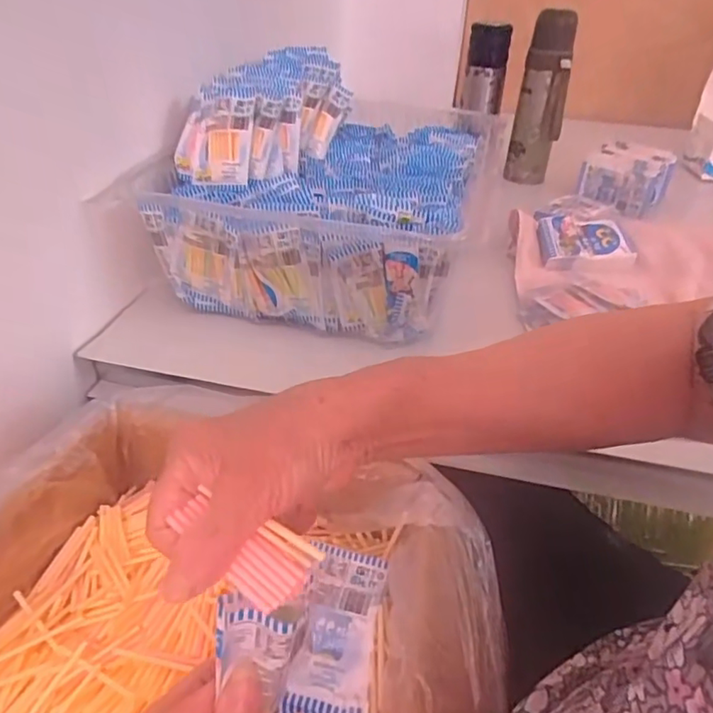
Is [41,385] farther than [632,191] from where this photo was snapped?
Yes

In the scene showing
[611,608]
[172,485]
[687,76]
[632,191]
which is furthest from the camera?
[687,76]

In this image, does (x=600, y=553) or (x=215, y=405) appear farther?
(x=600, y=553)

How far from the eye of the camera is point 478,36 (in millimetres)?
854

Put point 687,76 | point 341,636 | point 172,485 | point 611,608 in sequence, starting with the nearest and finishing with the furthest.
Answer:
point 172,485 < point 341,636 < point 611,608 < point 687,76

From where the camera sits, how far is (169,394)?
449 mm

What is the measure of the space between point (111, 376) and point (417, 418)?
1.279ft

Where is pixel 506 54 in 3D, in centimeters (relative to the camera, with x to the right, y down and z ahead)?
(23.5, -47.4, 88.7)

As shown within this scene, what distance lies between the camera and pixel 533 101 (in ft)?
2.954

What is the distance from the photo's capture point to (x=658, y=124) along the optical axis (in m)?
1.297

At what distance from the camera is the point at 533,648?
2.057 feet

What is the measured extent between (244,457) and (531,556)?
0.511 meters

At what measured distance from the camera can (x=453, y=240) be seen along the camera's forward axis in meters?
0.455

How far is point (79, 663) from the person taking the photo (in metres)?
0.345

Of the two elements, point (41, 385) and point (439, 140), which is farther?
point (41, 385)

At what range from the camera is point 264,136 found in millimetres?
597

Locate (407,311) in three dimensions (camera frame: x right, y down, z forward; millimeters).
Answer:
(47, -41, 515)

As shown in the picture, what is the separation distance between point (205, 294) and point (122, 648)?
0.327 meters

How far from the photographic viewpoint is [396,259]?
48.4cm

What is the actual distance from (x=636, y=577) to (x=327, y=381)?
0.541 m

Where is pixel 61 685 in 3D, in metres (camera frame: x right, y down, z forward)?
(-0.177, 0.197, 0.340)

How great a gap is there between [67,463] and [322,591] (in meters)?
0.199

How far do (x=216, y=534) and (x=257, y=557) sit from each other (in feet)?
0.077
